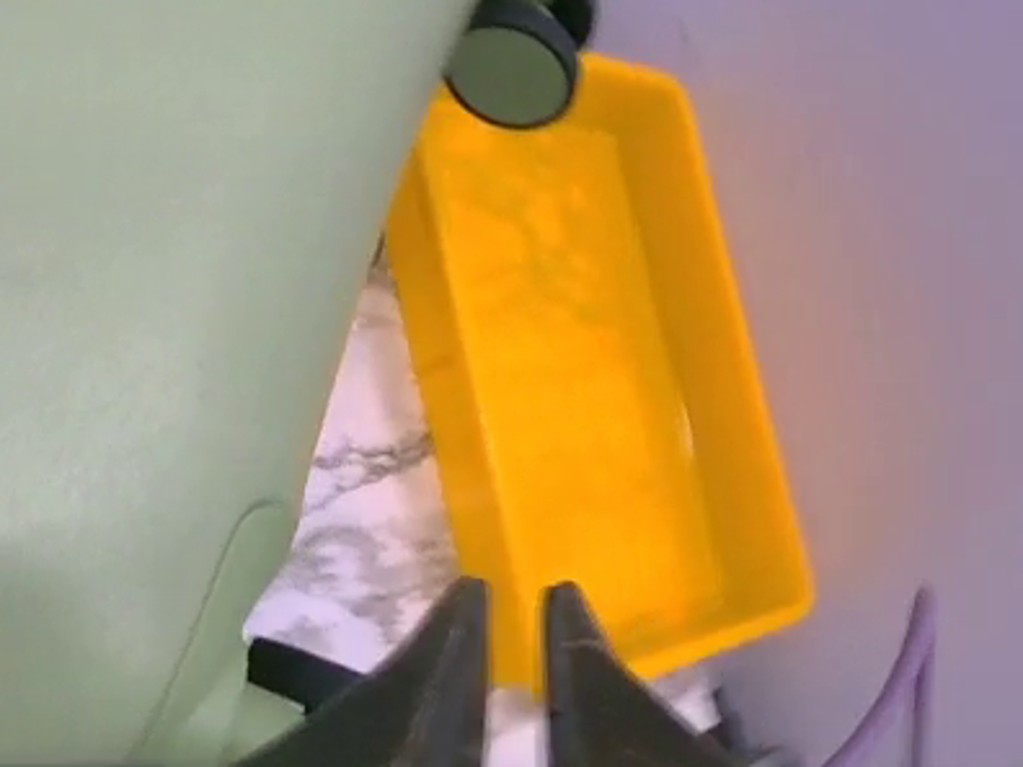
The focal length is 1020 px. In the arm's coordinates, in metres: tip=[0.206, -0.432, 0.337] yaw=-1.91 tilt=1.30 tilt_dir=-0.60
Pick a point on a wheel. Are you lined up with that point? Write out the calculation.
Wheel: pixel (515, 65)
Spot straight below the gripper: (233, 667)
Offset right in the image ≈ 0.102 m
Offset up in the image ≈ 0.236 m
Image right, in the arm's axes = (cos(yaw), sin(yaw)) = (cos(-1.91), sin(-1.91)) = (-0.333, -0.943)
Image up, in the arm's axes = (-sin(yaw), cos(yaw)) = (0.943, -0.333)
Move = offset right × image right + offset up × image up = 0.102 × (-0.333, -0.943) + 0.236 × (0.943, -0.333) = (0.189, -0.175) m
Goal = tip + move = (0.206, -0.432) + (0.189, -0.175) = (0.395, -0.607) m
Distance to move = √(0.189² + (-0.175)²) = 0.258 m
Lined up (within 0.02 m)? 0.258 ≥ 0.02, so no
